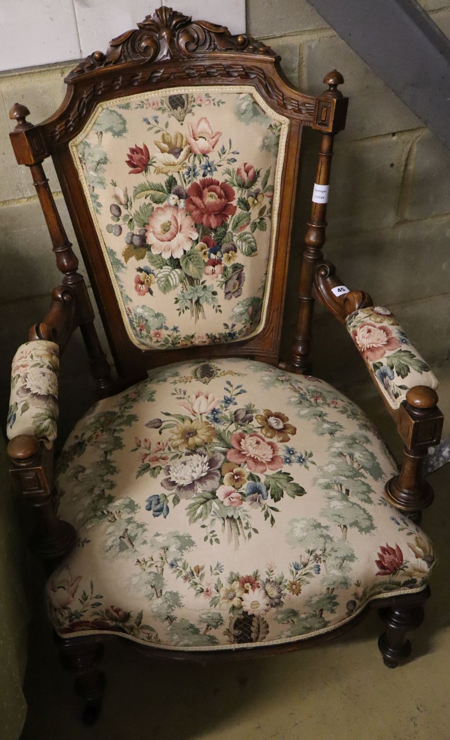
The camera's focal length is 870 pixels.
In this photo, of the seat cushion @ (227, 513) and the turned wooden spindle @ (313, 240), the one closer to the camera is the seat cushion.
Measured from the camera, the chair backrest frame @ (162, 69) is 1.5 m away.
The longest side of the carved foliage ornament @ (168, 41) is approximately 0.3 m.
The width across the seat cushion @ (227, 513) works out to 0.5 m.
The true width of the chair backrest frame @ (162, 69) is 0.5 m.
